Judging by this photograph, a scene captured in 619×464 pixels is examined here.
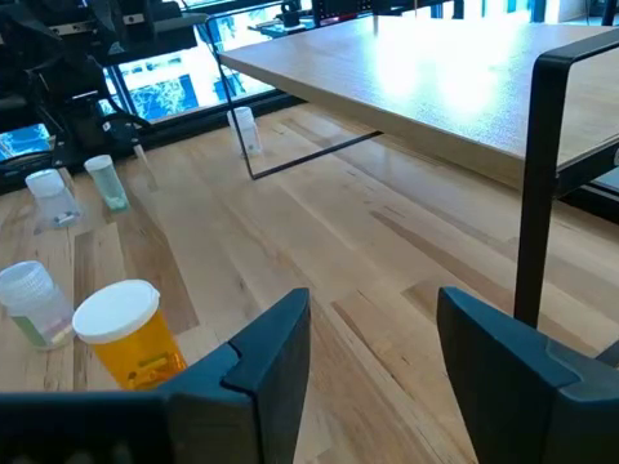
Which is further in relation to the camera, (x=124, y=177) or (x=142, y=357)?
(x=124, y=177)

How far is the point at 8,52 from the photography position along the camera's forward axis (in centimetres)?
47.4

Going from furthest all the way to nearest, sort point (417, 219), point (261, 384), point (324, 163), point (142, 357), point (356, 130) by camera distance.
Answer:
point (356, 130), point (324, 163), point (417, 219), point (142, 357), point (261, 384)

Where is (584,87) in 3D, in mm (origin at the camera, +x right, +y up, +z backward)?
(122, 64, -175)

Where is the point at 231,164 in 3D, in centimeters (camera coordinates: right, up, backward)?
(-10.4, 9.2, -57.5)

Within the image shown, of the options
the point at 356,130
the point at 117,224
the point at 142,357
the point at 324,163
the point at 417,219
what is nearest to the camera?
the point at 142,357

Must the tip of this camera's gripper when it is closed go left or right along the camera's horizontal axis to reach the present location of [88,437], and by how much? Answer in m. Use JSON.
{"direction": "left", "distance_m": 0.038}

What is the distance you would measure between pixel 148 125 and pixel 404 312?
0.573 meters

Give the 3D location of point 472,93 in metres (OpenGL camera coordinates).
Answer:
(0.079, 0.067, -0.196)

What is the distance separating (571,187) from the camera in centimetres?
13.1

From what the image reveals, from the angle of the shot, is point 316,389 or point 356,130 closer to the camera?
point 316,389

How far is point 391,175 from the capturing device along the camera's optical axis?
1.515 ft

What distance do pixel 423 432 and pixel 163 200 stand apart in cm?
40.8

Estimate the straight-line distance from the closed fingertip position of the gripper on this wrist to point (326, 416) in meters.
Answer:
0.145

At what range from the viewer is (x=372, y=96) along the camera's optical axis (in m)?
0.221

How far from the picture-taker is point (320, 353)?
262mm

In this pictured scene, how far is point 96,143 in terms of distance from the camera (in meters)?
0.650

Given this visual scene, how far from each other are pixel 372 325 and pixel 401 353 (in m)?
0.029

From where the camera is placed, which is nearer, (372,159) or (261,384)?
(261,384)

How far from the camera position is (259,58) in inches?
14.56

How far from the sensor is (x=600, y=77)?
0.593ft

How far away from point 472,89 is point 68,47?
486 millimetres

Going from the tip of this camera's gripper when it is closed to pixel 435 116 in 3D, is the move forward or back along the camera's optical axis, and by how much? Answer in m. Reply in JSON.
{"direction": "forward", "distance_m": 0.072}

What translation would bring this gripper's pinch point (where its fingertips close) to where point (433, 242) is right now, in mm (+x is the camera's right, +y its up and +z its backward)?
(84, 10, -227)

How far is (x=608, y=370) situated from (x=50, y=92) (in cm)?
70.8

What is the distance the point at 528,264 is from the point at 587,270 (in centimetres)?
18.2

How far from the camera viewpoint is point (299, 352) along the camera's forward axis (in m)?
0.088
